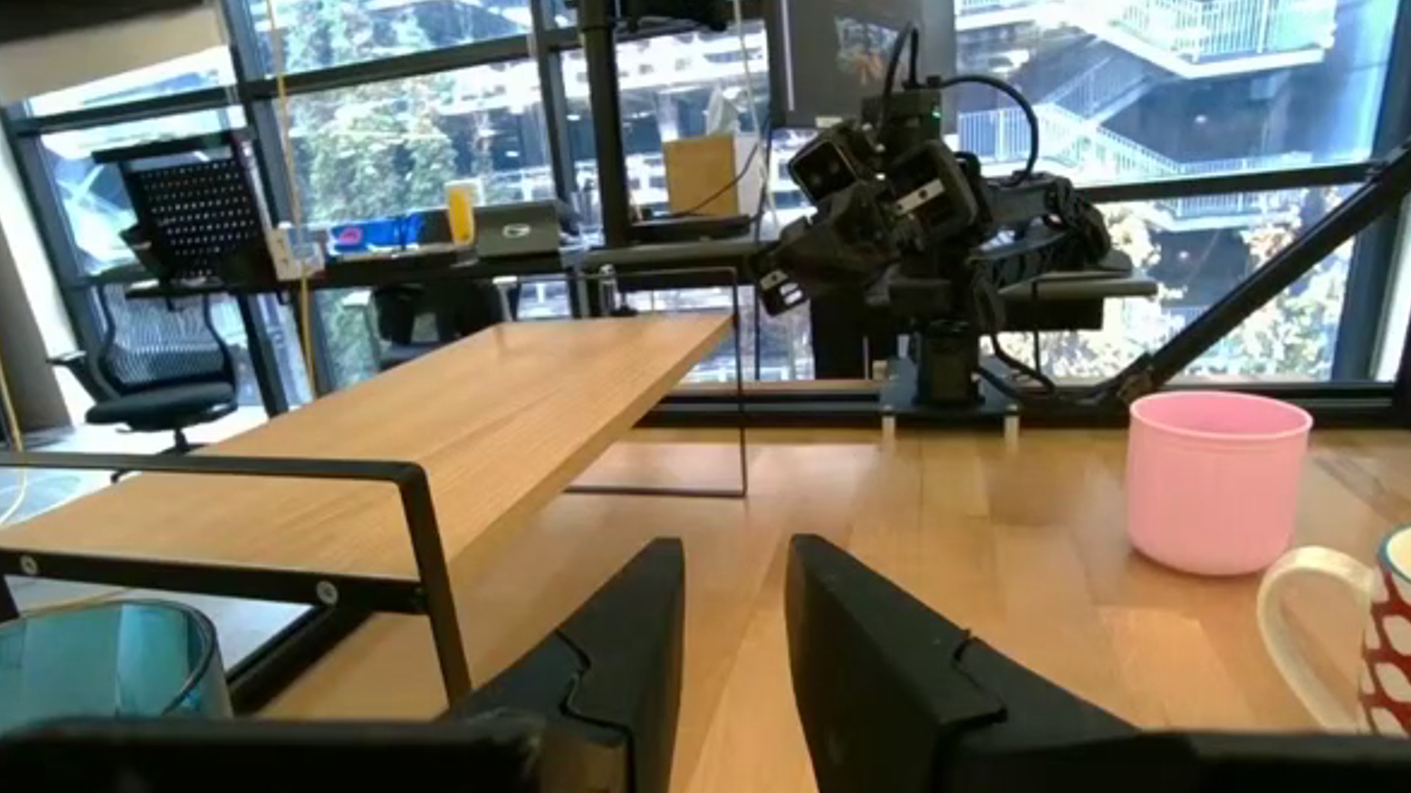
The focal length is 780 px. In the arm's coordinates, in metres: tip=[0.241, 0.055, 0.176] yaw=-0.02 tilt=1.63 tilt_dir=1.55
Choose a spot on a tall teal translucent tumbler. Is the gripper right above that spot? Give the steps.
Tall teal translucent tumbler: pixel (118, 657)
Spot straight below the gripper: below the image
Offset right in the image ≈ -0.162 m
Offset up in the image ≈ 0.079 m
Image right, in the arm's axes = (cos(yaw), sin(yaw)) = (cos(-0.02), sin(-0.02)) = (1.000, -0.020)
Image up, in the arm's axes = (-sin(yaw), cos(yaw)) = (0.020, 1.000)
Move = offset right · image right + offset up · image up = -0.162 · (1.000, -0.020) + 0.079 · (0.020, 1.000) = (-0.160, 0.082) m
New position = tip + move = (0.241, 0.055) + (-0.160, 0.082) = (0.081, 0.137) m
Length of the move = √((-0.160)² + 0.082²) = 0.180 m
Lined up (within 0.02 m)? 0.180 ≥ 0.02, so no
